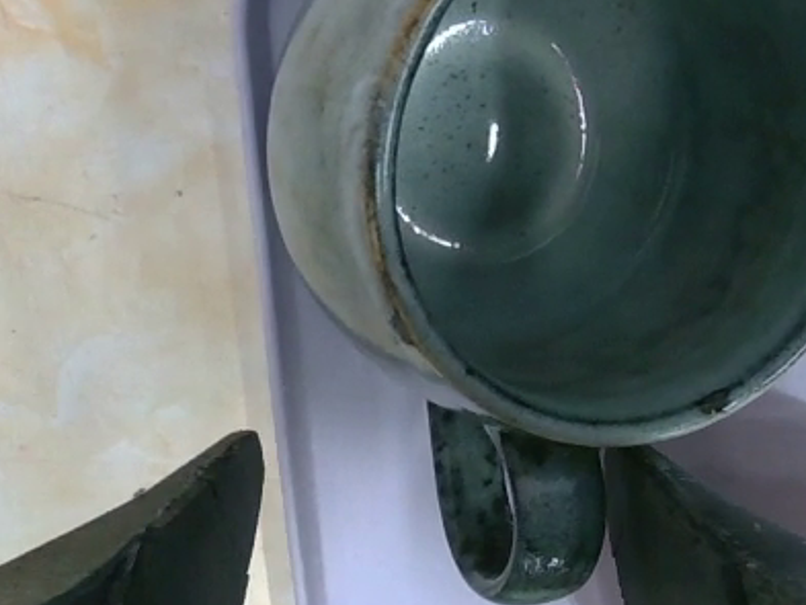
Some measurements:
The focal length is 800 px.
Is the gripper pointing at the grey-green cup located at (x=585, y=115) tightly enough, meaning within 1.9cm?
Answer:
no
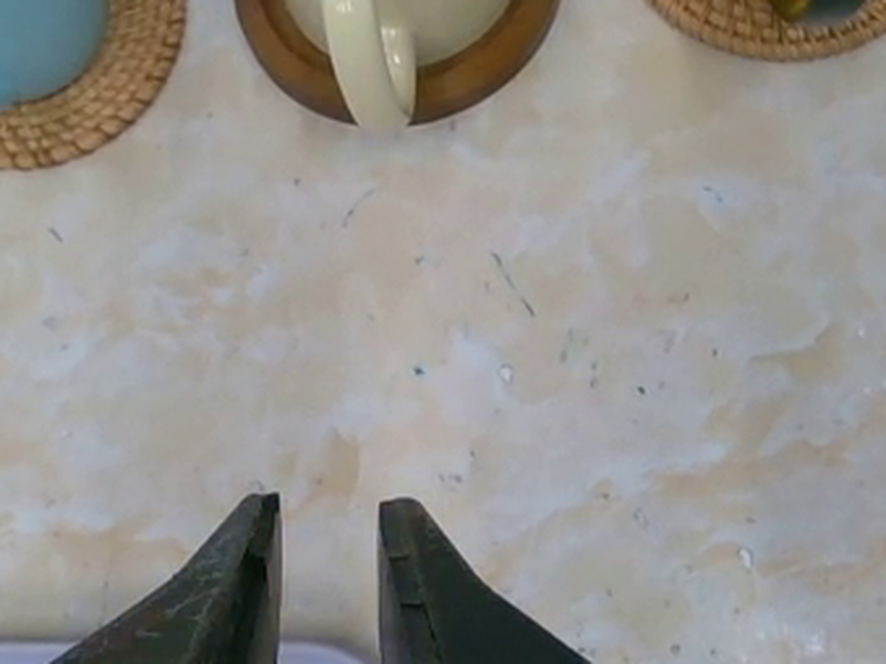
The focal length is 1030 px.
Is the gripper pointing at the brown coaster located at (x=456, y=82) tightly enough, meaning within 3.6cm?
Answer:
no
